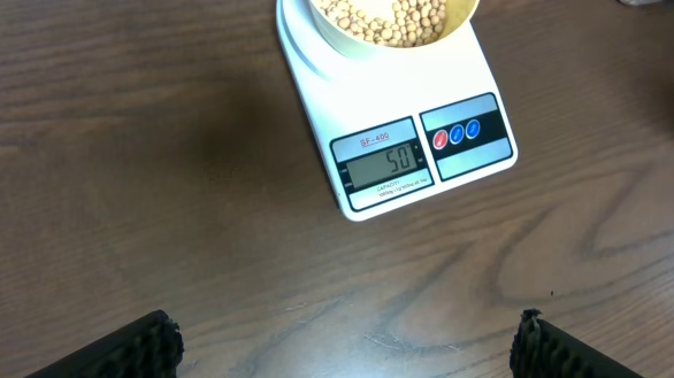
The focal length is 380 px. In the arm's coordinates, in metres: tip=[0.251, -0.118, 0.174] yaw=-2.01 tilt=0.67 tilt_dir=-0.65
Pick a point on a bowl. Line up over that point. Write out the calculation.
Bowl: pixel (354, 47)
Spot straight below the gripper: (309, 301)
Offset right in the image ≈ 0.019 m
Offset up in the image ≈ 0.157 m
Image right, in the arm's axes = (cos(yaw), sin(yaw)) = (cos(-2.01), sin(-2.01)) = (-0.425, -0.905)
Image up, in the arm's axes = (-sin(yaw), cos(yaw)) = (0.905, -0.425)
Move = offset right * image right + offset up * image up = 0.019 * (-0.425, -0.905) + 0.157 * (0.905, -0.425) = (0.134, -0.084) m
Target = tip + move = (0.251, -0.118) + (0.134, -0.084) = (0.385, -0.202) m
Distance to move = sqrt(0.134^2 + (-0.084)^2) = 0.158 m
Lined up to begin with (within 0.02 m)? 0.158 >= 0.02, so no
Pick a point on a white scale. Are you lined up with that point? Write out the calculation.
White scale: pixel (408, 116)
Spot straight below the gripper: (309, 301)
Offset right in the image ≈ 0.068 m
Offset up in the image ≈ 0.137 m
Image right, in the arm's axes = (cos(yaw), sin(yaw)) = (cos(-2.01), sin(-2.01)) = (-0.425, -0.905)
Image up, in the arm's axes = (-sin(yaw), cos(yaw)) = (0.905, -0.425)
Move = offset right * image right + offset up * image up = 0.068 * (-0.425, -0.905) + 0.137 * (0.905, -0.425) = (0.095, -0.120) m
Target = tip + move = (0.251, -0.118) + (0.095, -0.120) = (0.346, -0.238) m
Distance to move = sqrt(0.095^2 + (-0.120)^2) = 0.153 m
Lined up (within 0.02 m)? 0.153 >= 0.02, so no
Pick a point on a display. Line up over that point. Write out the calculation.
Display: pixel (388, 162)
Spot straight below the gripper: (309, 301)
Offset right in the image ≈ 0.053 m
Offset up in the image ≈ 0.101 m
Image right, in the arm's axes = (cos(yaw), sin(yaw)) = (cos(-2.01), sin(-2.01)) = (-0.425, -0.905)
Image up, in the arm's axes = (-sin(yaw), cos(yaw)) = (0.905, -0.425)
Move = offset right * image right + offset up * image up = 0.053 * (-0.425, -0.905) + 0.101 * (0.905, -0.425) = (0.069, -0.091) m
Target = tip + move = (0.251, -0.118) + (0.069, -0.091) = (0.320, -0.209) m
Distance to move = sqrt(0.069^2 + (-0.091)^2) = 0.114 m
Lined up to begin with (within 0.02 m)? 0.114 >= 0.02, so no
